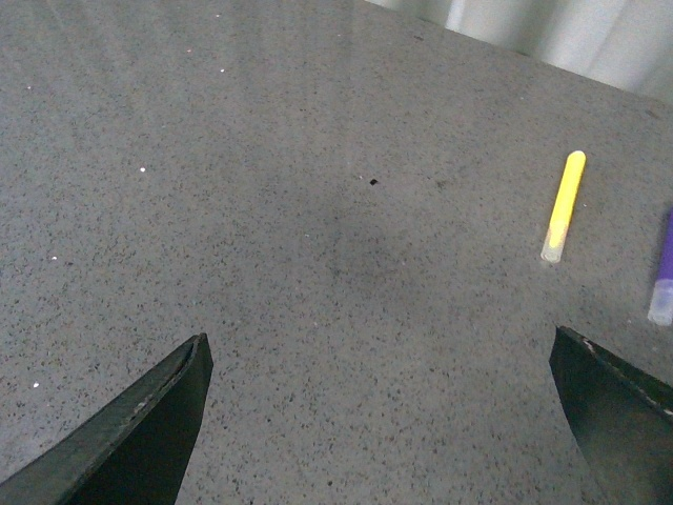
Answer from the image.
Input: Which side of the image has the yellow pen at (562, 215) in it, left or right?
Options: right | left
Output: right
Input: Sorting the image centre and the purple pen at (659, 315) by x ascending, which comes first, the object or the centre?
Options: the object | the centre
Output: the centre
